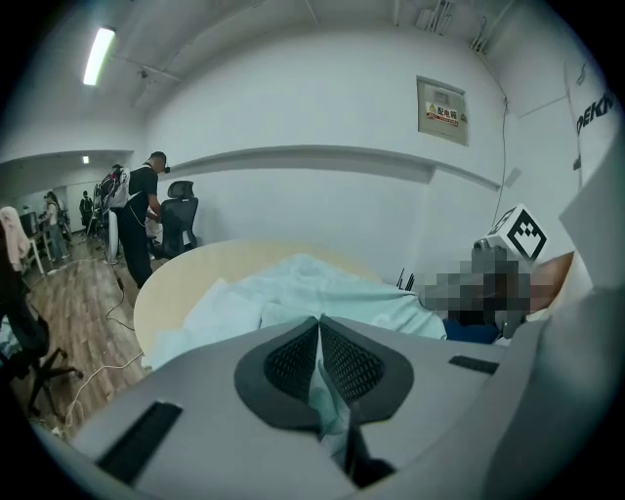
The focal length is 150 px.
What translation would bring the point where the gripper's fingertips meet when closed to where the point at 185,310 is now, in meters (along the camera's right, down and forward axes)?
(-0.385, 0.129, 0.221)

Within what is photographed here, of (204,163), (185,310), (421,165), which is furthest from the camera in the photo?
(204,163)

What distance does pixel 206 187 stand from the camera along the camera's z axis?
1579 millimetres

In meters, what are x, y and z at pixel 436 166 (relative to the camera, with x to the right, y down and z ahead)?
(0.962, -0.644, 0.877)

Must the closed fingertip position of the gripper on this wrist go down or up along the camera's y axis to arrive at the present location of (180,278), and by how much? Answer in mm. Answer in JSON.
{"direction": "down", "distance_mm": 65}

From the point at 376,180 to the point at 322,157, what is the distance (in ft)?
1.63

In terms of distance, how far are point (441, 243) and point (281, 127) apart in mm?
1671

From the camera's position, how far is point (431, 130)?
78.1cm

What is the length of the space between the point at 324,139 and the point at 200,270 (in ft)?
3.85

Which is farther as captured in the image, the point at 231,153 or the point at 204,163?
the point at 204,163

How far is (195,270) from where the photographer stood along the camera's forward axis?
1.695ft

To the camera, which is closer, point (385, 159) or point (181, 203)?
point (385, 159)

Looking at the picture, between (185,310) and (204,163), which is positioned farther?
(204,163)

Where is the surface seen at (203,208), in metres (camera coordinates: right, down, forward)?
(-1.482, -0.531, 1.676)

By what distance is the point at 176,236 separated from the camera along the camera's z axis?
4.210ft

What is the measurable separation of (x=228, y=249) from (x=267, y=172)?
94.2 centimetres

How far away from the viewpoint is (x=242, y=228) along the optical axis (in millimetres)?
1578

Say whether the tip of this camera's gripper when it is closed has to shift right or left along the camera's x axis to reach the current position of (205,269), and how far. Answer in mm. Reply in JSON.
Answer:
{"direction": "left", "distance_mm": 468}

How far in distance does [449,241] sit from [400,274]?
0.53 metres

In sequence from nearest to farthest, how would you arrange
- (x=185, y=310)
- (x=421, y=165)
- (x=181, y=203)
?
(x=185, y=310) → (x=421, y=165) → (x=181, y=203)

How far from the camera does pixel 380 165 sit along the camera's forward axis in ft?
3.47

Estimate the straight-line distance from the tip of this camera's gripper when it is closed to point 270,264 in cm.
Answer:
59.3

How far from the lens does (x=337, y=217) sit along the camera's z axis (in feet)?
4.18

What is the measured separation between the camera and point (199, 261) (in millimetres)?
592

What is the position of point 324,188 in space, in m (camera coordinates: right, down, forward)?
(0.093, -0.517, 1.235)

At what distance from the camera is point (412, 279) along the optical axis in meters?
1.09

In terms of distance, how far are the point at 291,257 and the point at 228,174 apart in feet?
4.75
